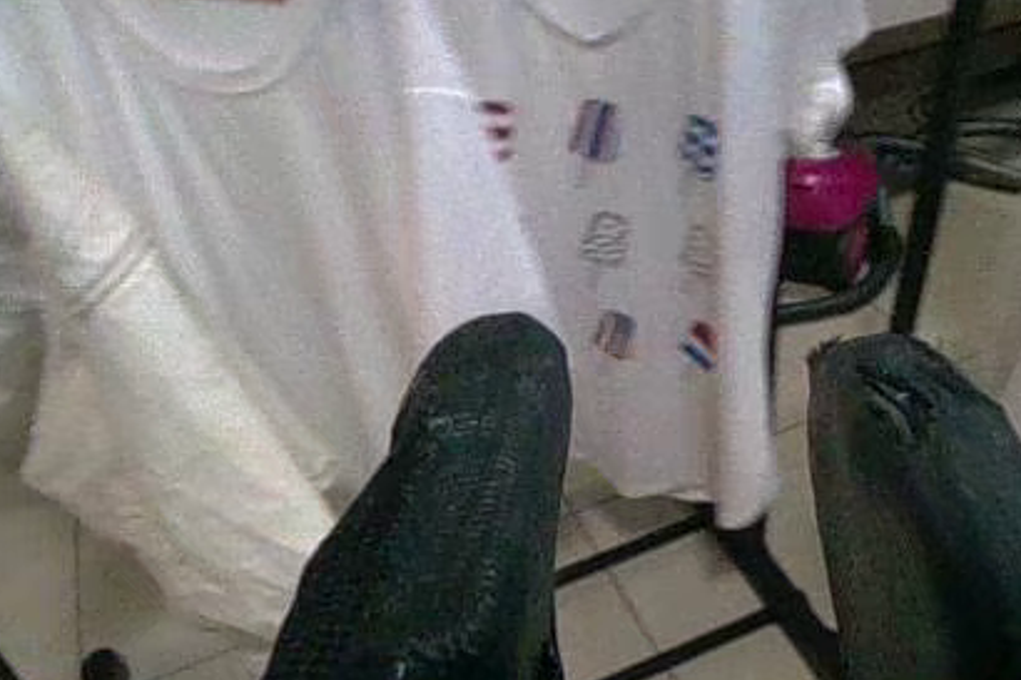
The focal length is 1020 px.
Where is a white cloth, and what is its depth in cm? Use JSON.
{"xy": [240, 170], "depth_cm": 57.5}
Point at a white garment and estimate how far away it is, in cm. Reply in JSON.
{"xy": [651, 46], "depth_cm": 64.1}
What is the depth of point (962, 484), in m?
0.071
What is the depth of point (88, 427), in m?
0.553
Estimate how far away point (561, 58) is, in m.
0.671
